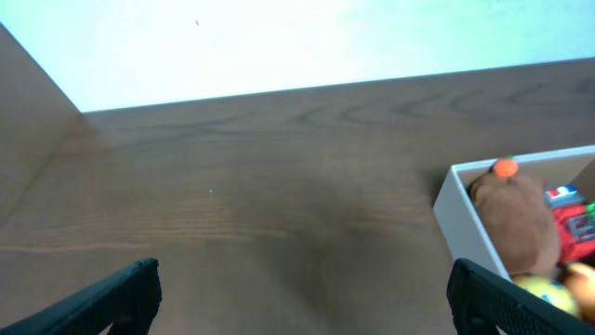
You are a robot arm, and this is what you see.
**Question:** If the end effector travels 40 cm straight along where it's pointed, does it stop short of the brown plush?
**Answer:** no

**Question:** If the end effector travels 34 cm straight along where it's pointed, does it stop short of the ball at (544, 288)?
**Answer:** no

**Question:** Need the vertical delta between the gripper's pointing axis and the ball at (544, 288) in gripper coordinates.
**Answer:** down: 16.5 cm

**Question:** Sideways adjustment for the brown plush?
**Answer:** right: 22.8 cm

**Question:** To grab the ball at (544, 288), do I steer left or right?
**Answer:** right

